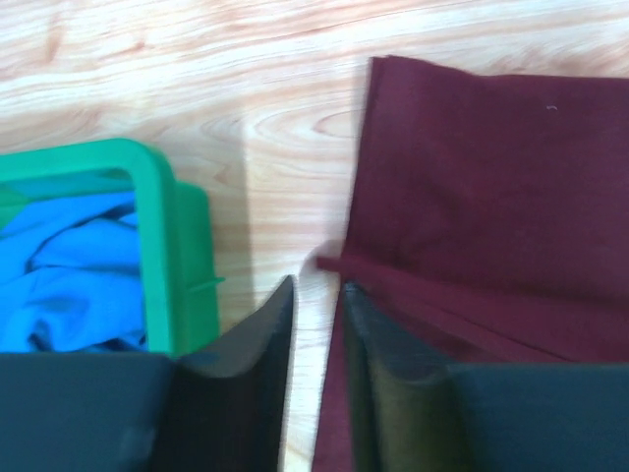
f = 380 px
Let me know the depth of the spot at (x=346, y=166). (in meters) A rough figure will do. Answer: 0.19
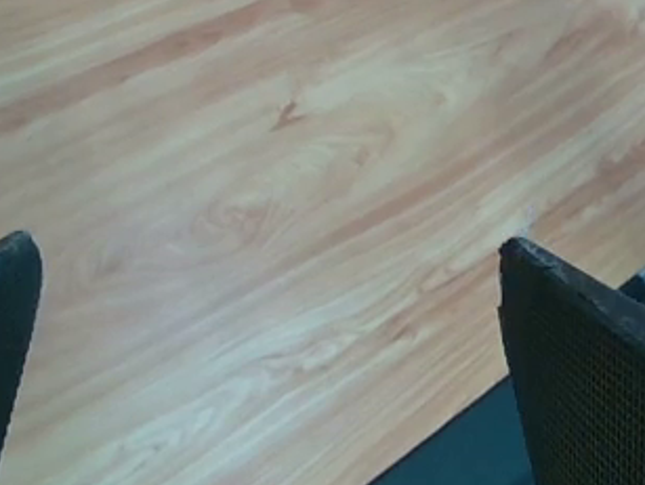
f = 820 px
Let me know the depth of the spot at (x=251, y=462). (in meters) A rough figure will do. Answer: 0.44
